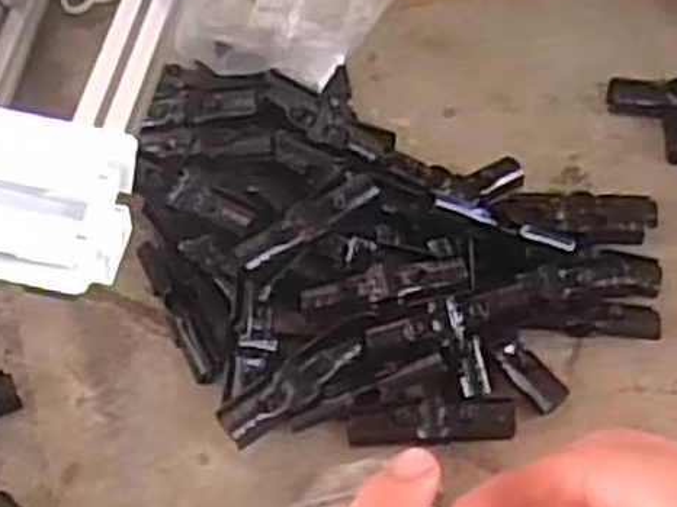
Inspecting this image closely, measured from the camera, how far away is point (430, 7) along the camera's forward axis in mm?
1081

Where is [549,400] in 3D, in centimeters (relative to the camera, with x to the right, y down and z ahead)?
(17.0, 11.8, 81.2)

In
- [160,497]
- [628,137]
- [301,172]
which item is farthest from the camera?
[628,137]

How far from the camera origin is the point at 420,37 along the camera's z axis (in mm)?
1061

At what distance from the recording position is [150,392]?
0.81 m

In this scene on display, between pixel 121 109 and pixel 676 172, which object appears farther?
pixel 676 172

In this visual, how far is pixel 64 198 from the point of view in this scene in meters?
0.67

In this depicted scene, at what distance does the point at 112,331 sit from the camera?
32.77 inches

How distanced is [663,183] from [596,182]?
6.3 centimetres

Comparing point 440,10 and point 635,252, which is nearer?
point 635,252

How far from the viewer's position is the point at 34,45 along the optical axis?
3.309 ft

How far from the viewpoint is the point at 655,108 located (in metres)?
0.99

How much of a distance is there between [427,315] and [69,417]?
296mm

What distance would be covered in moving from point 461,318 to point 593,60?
39.2 centimetres

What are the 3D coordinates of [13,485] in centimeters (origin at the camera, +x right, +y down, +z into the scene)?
(-24.6, 17.6, 75.1)

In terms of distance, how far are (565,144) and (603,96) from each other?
78 mm

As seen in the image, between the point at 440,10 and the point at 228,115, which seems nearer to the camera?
the point at 228,115

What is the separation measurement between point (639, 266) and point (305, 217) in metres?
0.30

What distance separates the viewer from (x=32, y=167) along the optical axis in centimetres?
68.1

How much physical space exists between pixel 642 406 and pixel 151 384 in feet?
1.34

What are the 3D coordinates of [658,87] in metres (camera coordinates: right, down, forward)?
(0.322, -0.167, 1.015)

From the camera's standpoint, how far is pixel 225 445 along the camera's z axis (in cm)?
77.9

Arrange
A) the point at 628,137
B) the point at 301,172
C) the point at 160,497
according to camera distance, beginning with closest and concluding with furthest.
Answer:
the point at 160,497, the point at 301,172, the point at 628,137
